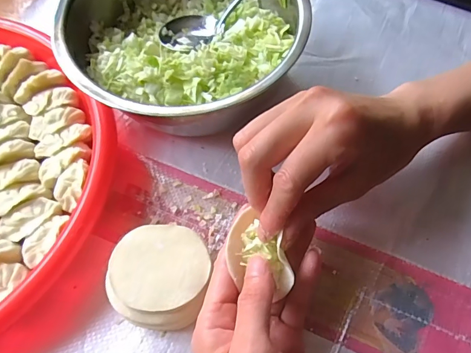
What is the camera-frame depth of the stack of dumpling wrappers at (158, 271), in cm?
25.0
